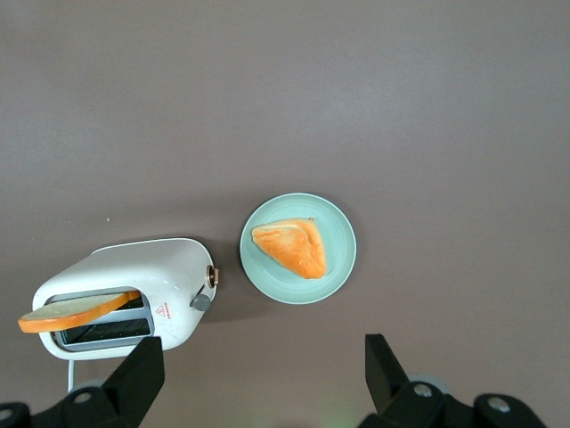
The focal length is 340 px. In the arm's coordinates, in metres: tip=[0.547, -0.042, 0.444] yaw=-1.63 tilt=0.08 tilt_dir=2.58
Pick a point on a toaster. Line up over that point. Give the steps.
Toaster: at (173, 272)
Where the gripper would land: (293, 195)
Offset right in the image ≈ -0.166 m
Offset up in the image ≈ -0.085 m
Image right, in the arm's axes = (cos(yaw), sin(yaw)) = (cos(-1.63), sin(-1.63)) = (-0.059, -0.998)
Image up, in the arm's axes = (-sin(yaw), cos(yaw)) = (0.998, -0.059)
Move = offset right × image right + offset up × image up = -0.166 × (-0.059, -0.998) + (-0.085) × (0.998, -0.059) = (-0.075, 0.171) m
Target = tip + move = (0.547, -0.042) + (-0.075, 0.171) = (0.472, 0.129) m
Distance to move = √((-0.075)² + 0.171²) = 0.187 m
Already lined up (within 0.02 m)? 0.187 ≥ 0.02, so no
